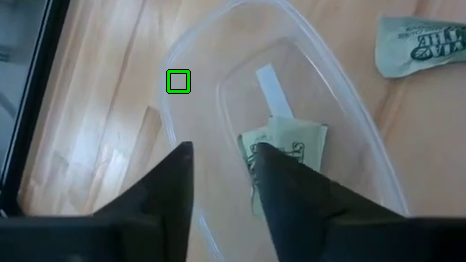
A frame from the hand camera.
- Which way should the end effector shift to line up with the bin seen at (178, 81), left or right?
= left
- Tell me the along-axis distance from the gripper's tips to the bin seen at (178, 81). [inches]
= 5.1
